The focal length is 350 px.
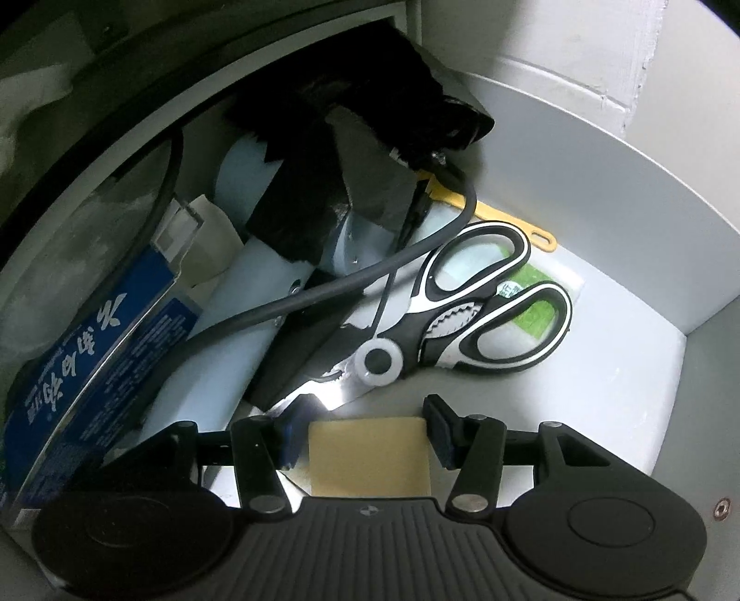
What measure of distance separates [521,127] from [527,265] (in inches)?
3.49

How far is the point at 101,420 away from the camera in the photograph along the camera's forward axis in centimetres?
13.5

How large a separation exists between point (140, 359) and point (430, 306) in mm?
154

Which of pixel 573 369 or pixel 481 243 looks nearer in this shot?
pixel 573 369

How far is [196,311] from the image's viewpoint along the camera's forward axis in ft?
0.517

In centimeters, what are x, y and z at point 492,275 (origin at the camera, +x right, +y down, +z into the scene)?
(6.9, -2.7, 18.7)

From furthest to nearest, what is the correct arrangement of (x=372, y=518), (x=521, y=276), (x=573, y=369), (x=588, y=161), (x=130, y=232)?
(x=521, y=276), (x=573, y=369), (x=588, y=161), (x=130, y=232), (x=372, y=518)

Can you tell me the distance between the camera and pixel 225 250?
6.38 inches

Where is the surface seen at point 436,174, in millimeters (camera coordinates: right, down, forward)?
(46, -105, 224)

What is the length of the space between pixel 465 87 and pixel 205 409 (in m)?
0.225

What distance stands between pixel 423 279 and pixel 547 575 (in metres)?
0.166

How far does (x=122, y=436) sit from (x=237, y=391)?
8.3 cm

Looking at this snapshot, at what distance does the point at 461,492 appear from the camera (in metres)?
0.066

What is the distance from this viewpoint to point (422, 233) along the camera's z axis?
0.218 meters

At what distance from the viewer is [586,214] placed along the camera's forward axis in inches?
7.09

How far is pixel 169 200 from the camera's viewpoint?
127mm

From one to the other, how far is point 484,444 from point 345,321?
11.7cm

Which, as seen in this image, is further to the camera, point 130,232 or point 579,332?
point 579,332

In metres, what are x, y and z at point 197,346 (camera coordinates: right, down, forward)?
(-0.078, 0.010, 0.141)

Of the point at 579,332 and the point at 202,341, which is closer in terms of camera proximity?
the point at 202,341

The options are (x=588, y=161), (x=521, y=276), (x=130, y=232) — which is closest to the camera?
(x=130, y=232)

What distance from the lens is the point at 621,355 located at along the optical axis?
7.05 inches

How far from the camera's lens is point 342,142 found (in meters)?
0.140
